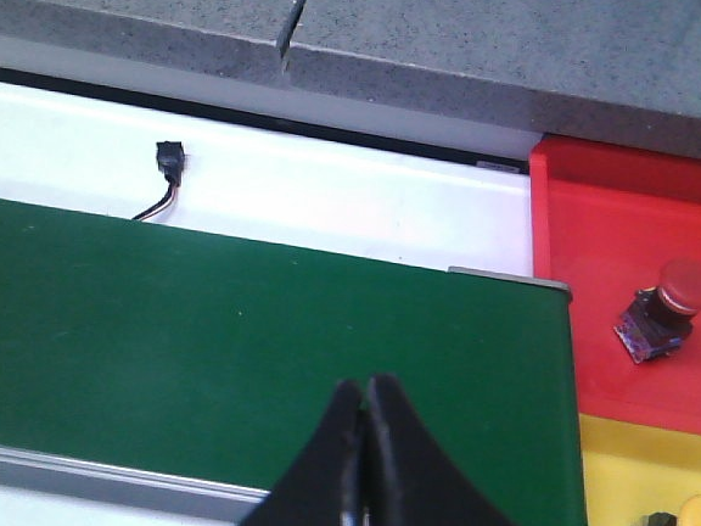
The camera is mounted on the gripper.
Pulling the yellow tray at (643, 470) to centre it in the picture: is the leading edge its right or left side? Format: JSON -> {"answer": "left"}
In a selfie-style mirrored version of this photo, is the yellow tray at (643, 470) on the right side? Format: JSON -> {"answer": "no"}
